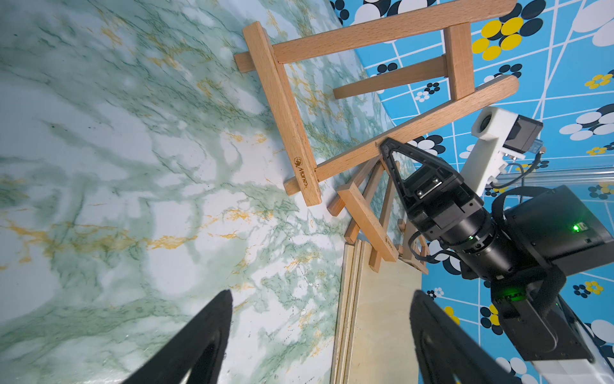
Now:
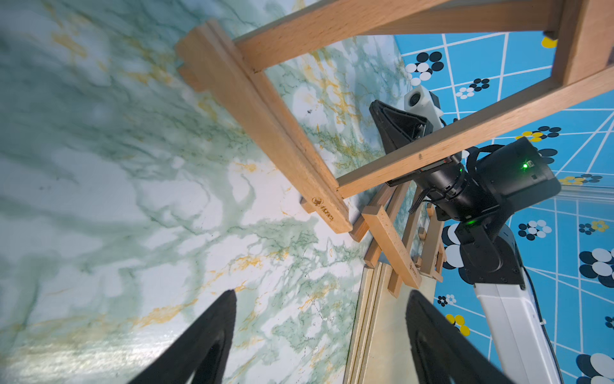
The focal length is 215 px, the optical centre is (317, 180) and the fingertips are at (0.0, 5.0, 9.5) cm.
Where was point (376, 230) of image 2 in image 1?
[355, 212]
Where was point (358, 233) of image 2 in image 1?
[334, 208]
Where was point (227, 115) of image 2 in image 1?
[219, 95]
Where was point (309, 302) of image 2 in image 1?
[294, 264]
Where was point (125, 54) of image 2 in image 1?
[146, 45]
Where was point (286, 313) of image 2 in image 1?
[273, 268]
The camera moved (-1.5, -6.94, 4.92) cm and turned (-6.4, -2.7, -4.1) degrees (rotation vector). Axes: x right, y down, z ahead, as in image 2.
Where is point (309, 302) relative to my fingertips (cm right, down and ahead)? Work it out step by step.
Same point in image 1: (294, 264)
Lens distortion: small
Corrected for the turn = (294, 264) rotated by (6.4, 2.7, 4.1) degrees = (300, 236)
Disparity in y = 236 − 302 = -66 px
Pixels from centre = 236 − 180 = 56 px
Depth = (focal length × move down − pixels from centre × move ahead) / disparity = (215 × (-6.94) − 56 × 4.92) / (-66) = (-1492.1 − 275.52) / (-66) = -1767.62 / (-66) = 26.8 cm
Right of the camera ≈ -1.0 cm
Down from the camera ≈ 14.2 cm
From the fingertips = (right, down, depth) − fingertips = (-1.0, 14.2, 26.8) − (0.0, 5.0, 9.5) = (-1.0, 9.2, 17.3) cm
Would the fingertips close on that exact spot? no
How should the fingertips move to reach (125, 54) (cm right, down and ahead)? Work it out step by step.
Same point in image 1: (146, 45)
Lens distortion: small, but non-square pixels can throw off triangulation
Depth ≈ 13.0 cm
Right of the camera ≈ -11.7 cm
Down from the camera ≈ -7.2 cm
From the fingertips = (right, down, depth) − fingertips = (-11.7, -7.2, 13.0) − (0.0, 5.0, 9.5) = (-11.7, -12.2, 3.5) cm
Would the fingertips close on that exact spot? no
